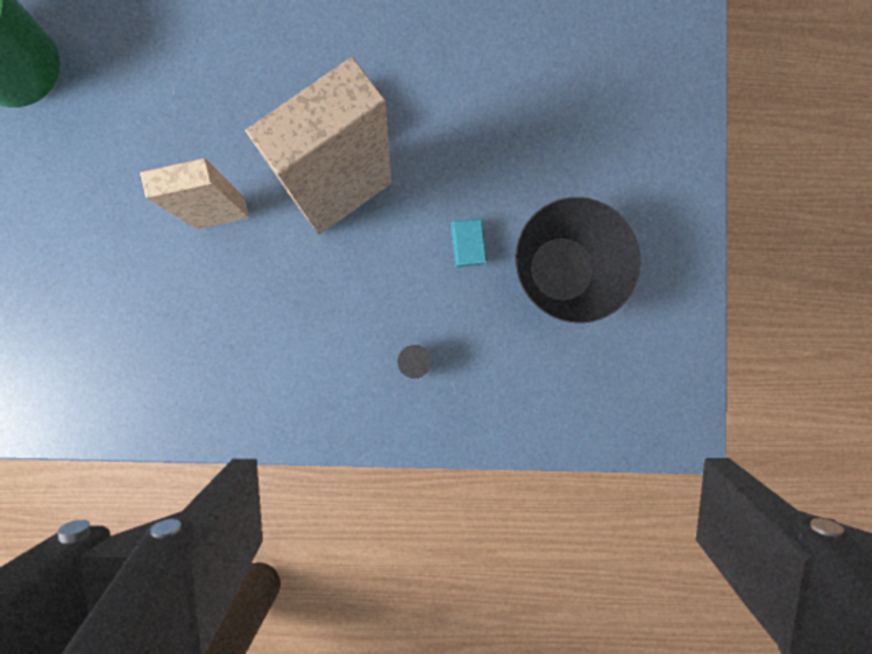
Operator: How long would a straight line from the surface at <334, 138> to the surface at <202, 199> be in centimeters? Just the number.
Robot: 12.4
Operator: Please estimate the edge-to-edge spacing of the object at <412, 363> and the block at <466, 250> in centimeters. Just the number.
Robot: 6.7
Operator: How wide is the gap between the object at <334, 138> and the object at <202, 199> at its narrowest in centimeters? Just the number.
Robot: 3.7
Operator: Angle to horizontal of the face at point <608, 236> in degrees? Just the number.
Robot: 65
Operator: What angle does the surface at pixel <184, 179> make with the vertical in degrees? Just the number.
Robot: 90
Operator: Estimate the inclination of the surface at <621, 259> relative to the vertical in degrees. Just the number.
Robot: 25
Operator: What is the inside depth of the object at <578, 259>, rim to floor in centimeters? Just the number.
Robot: 4.2
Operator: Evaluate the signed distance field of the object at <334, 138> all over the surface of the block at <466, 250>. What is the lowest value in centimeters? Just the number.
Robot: 5.6
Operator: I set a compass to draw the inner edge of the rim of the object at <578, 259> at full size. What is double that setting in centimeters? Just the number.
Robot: 8.7
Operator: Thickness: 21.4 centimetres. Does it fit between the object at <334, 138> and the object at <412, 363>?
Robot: no
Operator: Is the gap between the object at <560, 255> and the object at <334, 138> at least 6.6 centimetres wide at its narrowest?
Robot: yes
